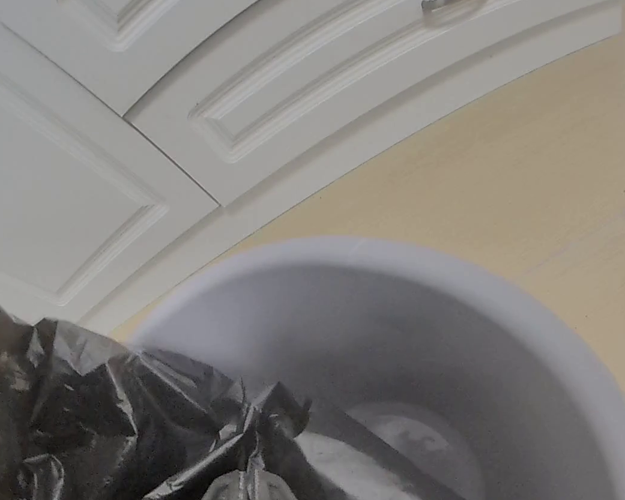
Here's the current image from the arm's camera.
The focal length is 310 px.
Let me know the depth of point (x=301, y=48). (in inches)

13 in, roughly.

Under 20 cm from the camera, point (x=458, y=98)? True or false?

False

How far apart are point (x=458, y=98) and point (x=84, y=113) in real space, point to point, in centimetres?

It's about 49 cm.

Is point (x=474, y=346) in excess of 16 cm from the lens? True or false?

False

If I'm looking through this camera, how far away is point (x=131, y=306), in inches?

The camera is 20 in from point (x=131, y=306).

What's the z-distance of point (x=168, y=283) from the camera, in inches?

Approximately 20 in.

